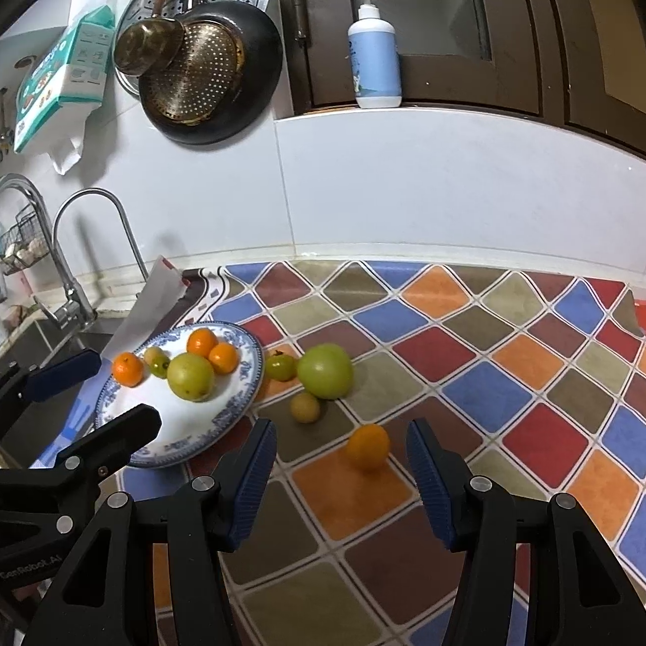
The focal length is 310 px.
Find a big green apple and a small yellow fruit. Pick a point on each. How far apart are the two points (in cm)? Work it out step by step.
Big green apple: pixel (326, 371), depth ~ 25.9 cm
Small yellow fruit: pixel (305, 407), depth ~ 25.4 cm
Gap across the image ~ 3.4 cm
Depth gap = 25.9 - 25.4 = 0.5 cm
Distance = sqrt(gap across the image**2 + depth gap**2) = sqrt(3.4**2 + 0.5**2) = 3.4 cm
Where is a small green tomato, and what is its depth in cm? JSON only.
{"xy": [280, 366], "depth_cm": 29.6}
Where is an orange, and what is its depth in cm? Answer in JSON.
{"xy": [367, 445], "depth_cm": 21.2}
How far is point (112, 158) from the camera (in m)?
0.36
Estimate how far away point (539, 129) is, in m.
0.25
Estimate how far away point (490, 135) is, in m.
0.28
